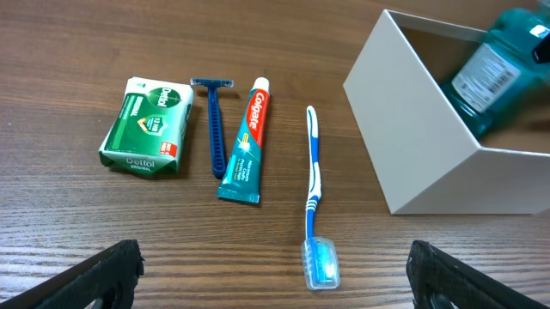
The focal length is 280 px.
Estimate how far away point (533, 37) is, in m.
0.27
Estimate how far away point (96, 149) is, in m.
0.23
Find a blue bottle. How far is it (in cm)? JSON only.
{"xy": [503, 74], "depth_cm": 29.2}
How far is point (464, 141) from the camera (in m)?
0.19
